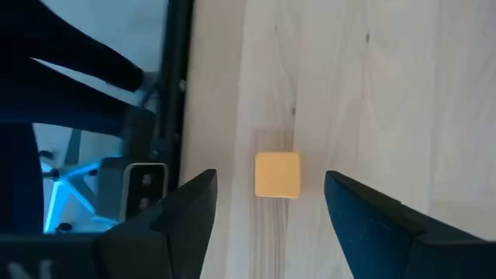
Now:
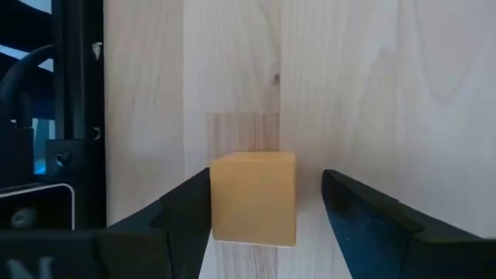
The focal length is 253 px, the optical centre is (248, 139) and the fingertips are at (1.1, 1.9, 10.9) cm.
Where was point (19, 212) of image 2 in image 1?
[145, 175]
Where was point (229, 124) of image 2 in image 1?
[263, 135]
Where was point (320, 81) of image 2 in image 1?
[317, 115]
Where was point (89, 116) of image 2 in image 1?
[177, 126]
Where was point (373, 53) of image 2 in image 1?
[347, 100]
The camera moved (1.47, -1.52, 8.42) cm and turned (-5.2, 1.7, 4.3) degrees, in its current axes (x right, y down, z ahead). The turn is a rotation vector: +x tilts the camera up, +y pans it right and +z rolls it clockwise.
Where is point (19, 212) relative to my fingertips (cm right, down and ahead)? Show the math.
Match in image 1: (145, 175)
Lens distortion: small
Corrected for the turn = (145, 175) rotated by (5.2, -1.7, -4.3) degrees = (139, 160)
Parallax in x = 139 - 19 = 120 px
Pixels from centre = 139 - 248 = -109 px
Depth = (focal length * move right - pixels from centre * move ahead) / parallax = (253 * 1.47 - (-109) * 8.42) / 120 = (371.91 - (-917.78)) / 120 = 1289.69 / 120 = 10.7 cm
Right of the camera = (x - centre x) * depth / focal length = (19 - 248) * 10.7 / 253 = -9.7 cm
Down from the camera = (y - centre y) * depth / focal length = (212 - 139) * 10.7 / 253 = 3.1 cm
Offset = (right, down, depth) - fingertips = (-9.7, 3.1, 10.7) - (1.1, 1.9, 10.9) = (-10.8, 1.2, -0.2) cm
If I closed now, would that point be between the fingertips? no
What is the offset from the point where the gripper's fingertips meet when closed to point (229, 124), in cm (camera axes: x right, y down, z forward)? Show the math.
Match in image 1: (263, 135)
Lens distortion: small
Corrected for the turn = (263, 135) rotated by (5.2, -1.7, -4.3) degrees = (254, 111)
Parallax in x = 254 - 229 = 25 px
Pixels from centre = 254 - 248 = 6 px
Depth = (focal length * move right - pixels from centre * move ahead) / parallax = (253 * 1.47 - 6 * 8.42) / 25 = (371.91 - 50.52) / 25 = 321.39 / 25 = 12.9 cm
Right of the camera = (x - centre x) * depth / focal length = (229 - 248) * 12.9 / 253 = -1.0 cm
Down from the camera = (y - centre y) * depth / focal length = (124 - 139) * 12.9 / 253 = -0.8 cm
Offset = (right, down, depth) - fingertips = (-1.0, -0.8, 12.9) - (1.1, 1.9, 10.9) = (-2.1, -2.7, 2.0) cm
If I closed now, would that point be between the fingertips? no
